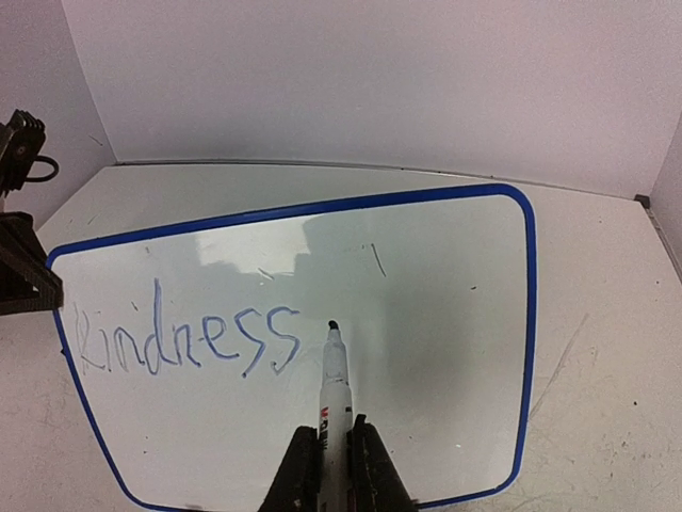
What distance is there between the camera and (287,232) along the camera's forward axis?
18.3 centimetres

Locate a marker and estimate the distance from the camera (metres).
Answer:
(336, 378), 0.114 metres

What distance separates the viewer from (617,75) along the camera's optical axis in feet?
1.220

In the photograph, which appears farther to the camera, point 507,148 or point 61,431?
point 507,148

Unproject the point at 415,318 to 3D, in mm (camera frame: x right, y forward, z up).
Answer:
(44, 190, -33)

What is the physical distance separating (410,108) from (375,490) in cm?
55.9

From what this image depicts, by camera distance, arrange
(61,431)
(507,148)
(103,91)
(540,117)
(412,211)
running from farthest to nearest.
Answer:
(103,91), (507,148), (540,117), (61,431), (412,211)

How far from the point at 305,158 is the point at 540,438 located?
574 millimetres

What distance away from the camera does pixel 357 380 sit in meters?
0.196

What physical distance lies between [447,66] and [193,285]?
1.542 ft

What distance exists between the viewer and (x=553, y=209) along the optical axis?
46.8 cm

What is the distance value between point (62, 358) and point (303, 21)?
0.574m

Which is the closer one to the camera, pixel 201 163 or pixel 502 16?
pixel 502 16

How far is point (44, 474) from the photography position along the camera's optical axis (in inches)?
9.78

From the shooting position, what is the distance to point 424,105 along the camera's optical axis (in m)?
0.524

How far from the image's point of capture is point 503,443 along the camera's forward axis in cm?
20.2

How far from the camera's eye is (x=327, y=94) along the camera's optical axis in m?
0.558

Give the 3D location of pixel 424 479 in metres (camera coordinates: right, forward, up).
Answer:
(0.061, 0.208, -0.148)
